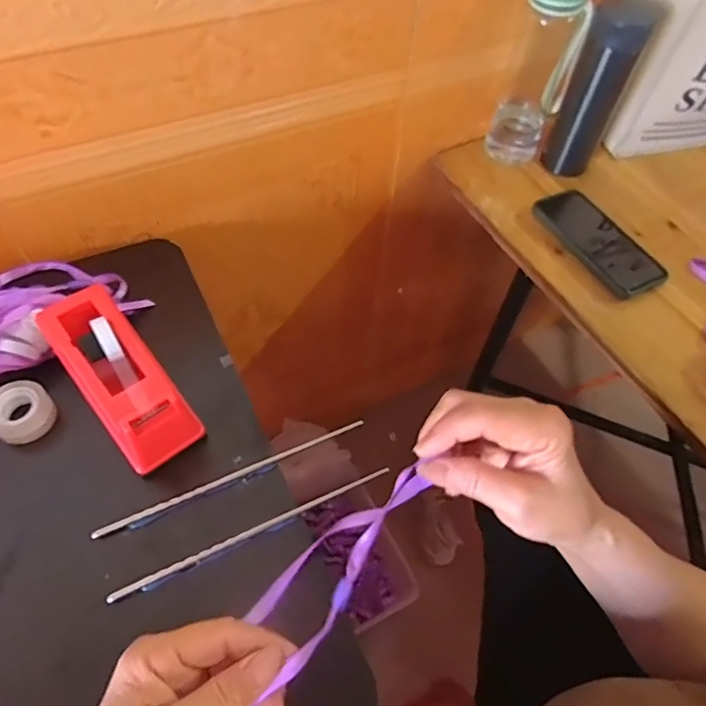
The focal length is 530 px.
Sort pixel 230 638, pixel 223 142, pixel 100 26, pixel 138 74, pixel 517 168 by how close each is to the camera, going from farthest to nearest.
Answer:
pixel 517 168 > pixel 223 142 > pixel 138 74 > pixel 100 26 > pixel 230 638

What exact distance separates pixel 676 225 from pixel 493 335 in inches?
19.85

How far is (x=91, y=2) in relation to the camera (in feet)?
1.347

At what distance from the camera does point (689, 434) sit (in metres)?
0.504

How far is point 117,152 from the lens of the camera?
515 mm

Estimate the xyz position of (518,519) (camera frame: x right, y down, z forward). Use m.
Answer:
(0.095, 0.095, 0.301)

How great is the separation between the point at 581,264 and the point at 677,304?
111mm

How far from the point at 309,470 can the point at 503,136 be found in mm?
804

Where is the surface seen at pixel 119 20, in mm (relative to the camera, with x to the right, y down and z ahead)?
(-191, -272, 431)

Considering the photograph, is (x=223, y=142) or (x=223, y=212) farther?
(x=223, y=212)

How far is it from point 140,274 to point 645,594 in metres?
0.520

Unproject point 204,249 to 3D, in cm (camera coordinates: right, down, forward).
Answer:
(-19.1, -13.3, 67.9)

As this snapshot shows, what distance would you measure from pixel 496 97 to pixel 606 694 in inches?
26.82

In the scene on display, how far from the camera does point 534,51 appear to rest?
25.54 inches

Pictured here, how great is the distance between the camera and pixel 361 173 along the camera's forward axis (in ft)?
2.286

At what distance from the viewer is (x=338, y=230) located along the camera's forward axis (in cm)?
76.8

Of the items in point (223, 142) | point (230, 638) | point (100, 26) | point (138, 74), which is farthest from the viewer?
point (223, 142)

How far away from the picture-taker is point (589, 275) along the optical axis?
0.611 metres

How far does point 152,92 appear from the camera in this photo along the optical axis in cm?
48.6

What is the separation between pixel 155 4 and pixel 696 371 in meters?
0.609

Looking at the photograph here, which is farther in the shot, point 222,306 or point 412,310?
point 412,310

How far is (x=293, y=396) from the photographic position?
1.185 meters

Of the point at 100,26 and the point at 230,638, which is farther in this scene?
the point at 100,26
